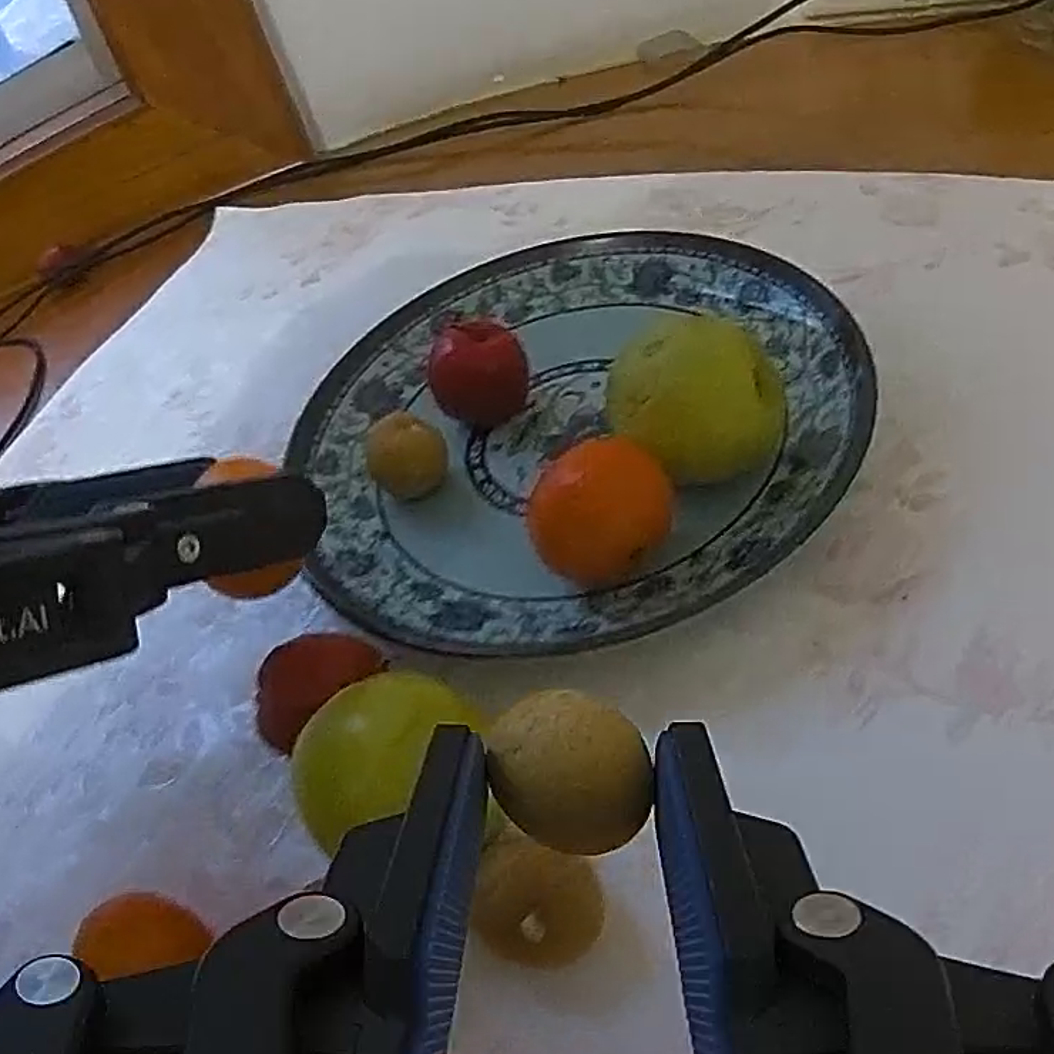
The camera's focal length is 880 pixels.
Facing the lens head-on, would the orange near (x=140, y=933) be off to your right or left?
right
To line the brown round fruit near (x=570, y=769) up horizontally with the orange near (x=140, y=933) in the image, which way should it not slide, left or right?
right
A tray lid slides in from the camera's right side. Which is hidden first: the brown round fruit near (x=570, y=769) or the green apple near (x=368, y=759)?
the brown round fruit
Sorting items by how far they are from the camera, closest first, does the brown round fruit near (x=570, y=769) come after the green apple near (x=368, y=759)?
no
